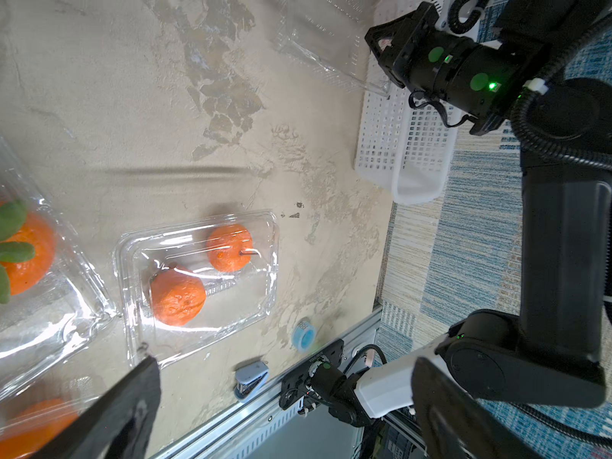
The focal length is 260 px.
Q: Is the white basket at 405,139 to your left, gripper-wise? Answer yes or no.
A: No
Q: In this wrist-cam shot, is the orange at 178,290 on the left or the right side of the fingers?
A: Left
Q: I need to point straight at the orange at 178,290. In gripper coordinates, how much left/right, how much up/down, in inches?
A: 4.5 inches to the left; 3.6 inches down
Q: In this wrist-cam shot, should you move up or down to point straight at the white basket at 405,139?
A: Up
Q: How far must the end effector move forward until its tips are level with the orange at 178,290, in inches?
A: About 5.7 inches
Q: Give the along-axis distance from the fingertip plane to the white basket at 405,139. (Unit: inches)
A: About 13.8 inches
